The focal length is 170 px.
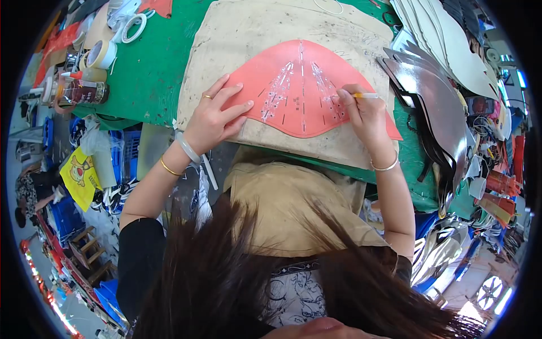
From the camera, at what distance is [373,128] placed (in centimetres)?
21.0

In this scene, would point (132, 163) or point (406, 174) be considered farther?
point (132, 163)

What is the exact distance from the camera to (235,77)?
0.267 meters

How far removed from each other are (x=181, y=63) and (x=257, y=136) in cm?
23.5

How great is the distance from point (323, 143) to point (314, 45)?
0.623ft

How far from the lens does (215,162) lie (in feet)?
3.354

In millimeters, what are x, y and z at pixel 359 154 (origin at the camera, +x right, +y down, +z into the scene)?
(169, -31, 303)

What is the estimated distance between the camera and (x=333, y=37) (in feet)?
0.809

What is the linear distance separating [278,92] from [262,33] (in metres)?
0.128

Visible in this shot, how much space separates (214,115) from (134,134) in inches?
29.34

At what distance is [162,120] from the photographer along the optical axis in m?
0.308

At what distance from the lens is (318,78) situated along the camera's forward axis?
0.269 meters

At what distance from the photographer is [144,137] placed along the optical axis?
71.6 cm

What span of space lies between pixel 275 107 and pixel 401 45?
1.182ft

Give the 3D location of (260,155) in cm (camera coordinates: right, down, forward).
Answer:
(-3.1, -4.0, 44.5)

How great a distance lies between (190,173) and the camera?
1.014 metres

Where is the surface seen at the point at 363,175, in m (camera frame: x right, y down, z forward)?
(0.197, 0.010, 0.336)

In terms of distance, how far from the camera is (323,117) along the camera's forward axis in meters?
0.285

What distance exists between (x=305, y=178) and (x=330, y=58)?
0.227 m
